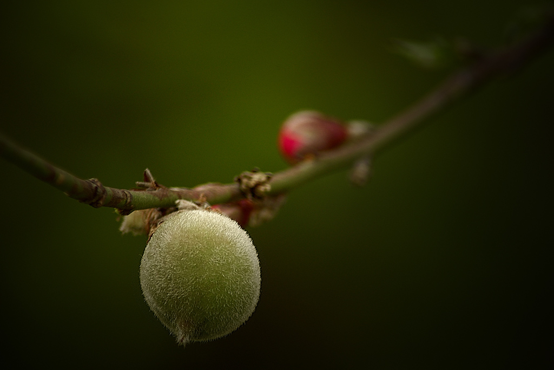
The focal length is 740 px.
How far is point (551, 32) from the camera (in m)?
0.158
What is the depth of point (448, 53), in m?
0.155
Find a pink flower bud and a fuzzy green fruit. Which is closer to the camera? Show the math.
Pink flower bud: pixel (309, 135), depth: about 13.9 cm
Fuzzy green fruit: pixel (200, 275), depth: about 9.5 cm
Comparison: 9.5 < 13.9
Closer: fuzzy green fruit
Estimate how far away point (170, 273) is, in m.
0.096
